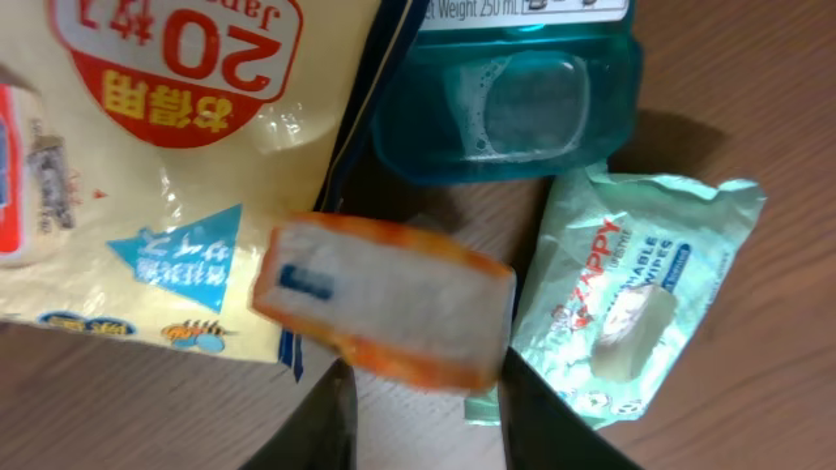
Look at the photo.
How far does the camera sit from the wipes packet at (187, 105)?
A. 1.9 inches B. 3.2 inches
B.

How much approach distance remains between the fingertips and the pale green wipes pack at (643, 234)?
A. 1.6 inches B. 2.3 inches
B.

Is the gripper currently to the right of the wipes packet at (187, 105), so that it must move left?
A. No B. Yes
B.

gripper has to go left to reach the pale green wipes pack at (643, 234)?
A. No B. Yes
A.

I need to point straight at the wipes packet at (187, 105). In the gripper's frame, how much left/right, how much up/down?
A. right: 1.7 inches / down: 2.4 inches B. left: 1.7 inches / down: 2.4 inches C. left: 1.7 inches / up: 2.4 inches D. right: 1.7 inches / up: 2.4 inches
C.

